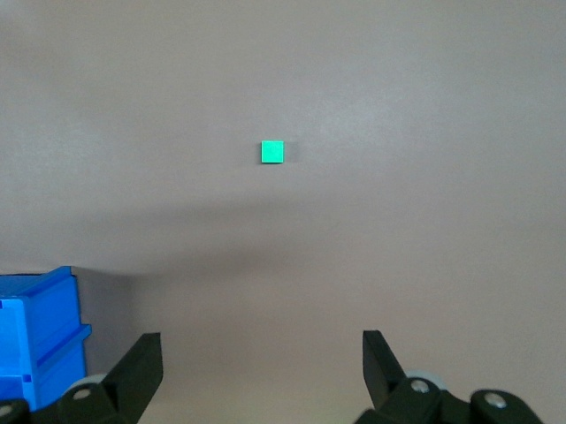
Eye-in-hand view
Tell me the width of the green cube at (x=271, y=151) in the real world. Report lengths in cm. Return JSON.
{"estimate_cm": 3.8}

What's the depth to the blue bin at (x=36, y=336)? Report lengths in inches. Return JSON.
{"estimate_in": 20.9}

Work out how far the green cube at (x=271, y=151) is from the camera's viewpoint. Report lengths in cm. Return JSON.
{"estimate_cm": 56.3}

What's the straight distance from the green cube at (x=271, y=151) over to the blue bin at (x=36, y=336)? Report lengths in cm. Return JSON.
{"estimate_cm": 47.2}

